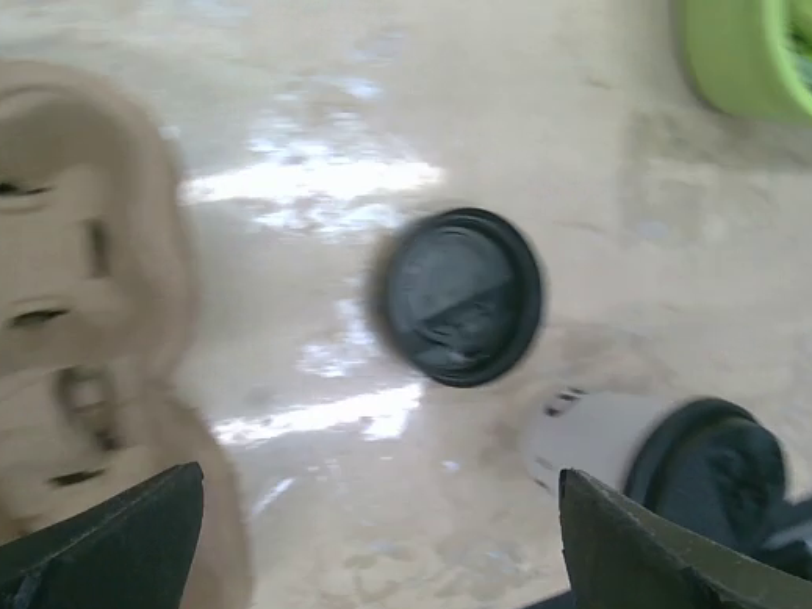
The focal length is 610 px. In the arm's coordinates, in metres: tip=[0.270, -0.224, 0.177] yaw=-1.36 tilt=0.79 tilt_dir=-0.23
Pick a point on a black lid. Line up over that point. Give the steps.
Black lid: at (462, 281)
Going straight down, the gripper lands at: (258, 385)
Error right in the image ≈ 0.108 m
Error up in the image ≈ 0.052 m
Image right, in the arm's axes = (cos(yaw), sin(yaw)) = (cos(-1.36), sin(-1.36)) = (0.209, -0.978)
Image up, in the arm's axes = (-sin(yaw), cos(yaw)) = (0.978, 0.209)
Move = error right * image right + error up * image up = 0.108 * (0.209, -0.978) + 0.052 * (0.978, 0.209) = (0.073, -0.095) m
Target = tip + move = (0.270, -0.224) + (0.073, -0.095) = (0.343, -0.319) m
Distance to move = sqrt(0.073^2 + (-0.095)^2) = 0.120 m
Lined up before moving (within 0.02 m)? 0.120 >= 0.02, so no
